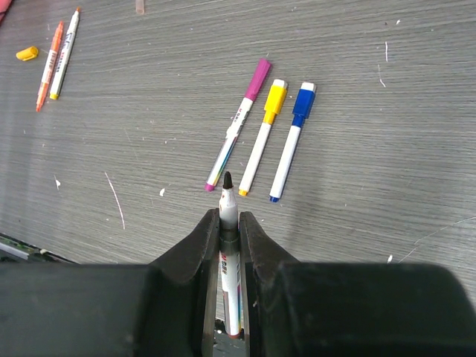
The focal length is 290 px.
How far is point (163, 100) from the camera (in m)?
0.341
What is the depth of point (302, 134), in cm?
26.8
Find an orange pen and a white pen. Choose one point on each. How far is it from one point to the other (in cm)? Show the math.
Orange pen: pixel (56, 40), depth ≈ 42.7 cm
White pen: pixel (306, 94), depth ≈ 25.6 cm
Offset in the image plane ≈ 35.2 cm
Depth offset = 42.7 - 25.6 = 17.1 cm
Straight-line distance = √(offset in the image plane² + depth offset²) = √(35.2² + 17.1²) = 39.1 cm
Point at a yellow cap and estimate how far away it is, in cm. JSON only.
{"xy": [28, 53], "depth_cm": 45.0}
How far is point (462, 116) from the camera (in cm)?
21.6
